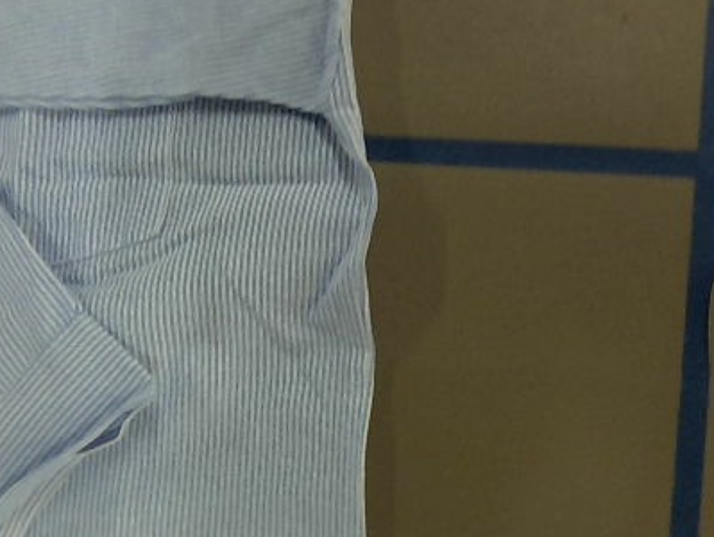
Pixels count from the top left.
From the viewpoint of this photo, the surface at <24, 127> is 32.1 centimetres away.
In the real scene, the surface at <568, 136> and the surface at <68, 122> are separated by 18.9 centimetres, point to point.
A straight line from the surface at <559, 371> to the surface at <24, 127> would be 22.2 centimetres long.
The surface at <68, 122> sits 32.1 centimetres from the camera.
